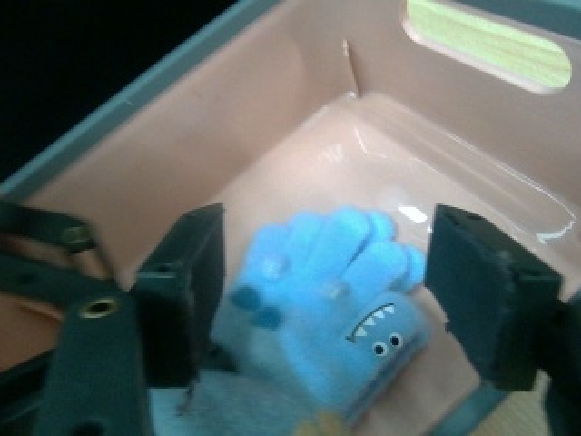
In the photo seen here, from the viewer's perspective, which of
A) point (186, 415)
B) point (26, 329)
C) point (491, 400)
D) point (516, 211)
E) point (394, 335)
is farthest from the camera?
point (26, 329)

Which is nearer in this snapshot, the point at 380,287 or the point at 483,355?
the point at 483,355

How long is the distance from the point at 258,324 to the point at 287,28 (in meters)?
0.155

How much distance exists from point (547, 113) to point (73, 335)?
17.7 cm

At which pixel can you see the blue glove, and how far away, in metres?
[325,300], 0.169 metres

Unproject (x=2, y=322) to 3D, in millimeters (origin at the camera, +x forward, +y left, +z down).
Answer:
(199, 148, 54)

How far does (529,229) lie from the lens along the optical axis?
0.177 meters

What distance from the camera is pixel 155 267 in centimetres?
7.5

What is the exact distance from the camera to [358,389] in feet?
0.480

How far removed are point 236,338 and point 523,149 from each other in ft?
0.507

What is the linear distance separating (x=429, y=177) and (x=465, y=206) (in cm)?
2.5

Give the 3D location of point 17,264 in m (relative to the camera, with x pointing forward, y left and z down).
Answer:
(0.104, 0.073, 0.012)

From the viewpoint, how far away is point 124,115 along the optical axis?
19.4 centimetres

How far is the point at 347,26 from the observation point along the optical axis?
217 millimetres

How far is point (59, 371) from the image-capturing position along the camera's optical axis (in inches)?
2.17

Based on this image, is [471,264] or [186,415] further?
[186,415]

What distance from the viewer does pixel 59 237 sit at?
0.111 m

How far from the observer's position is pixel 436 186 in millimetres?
202

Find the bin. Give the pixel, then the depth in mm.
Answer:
(358, 55), 230 mm
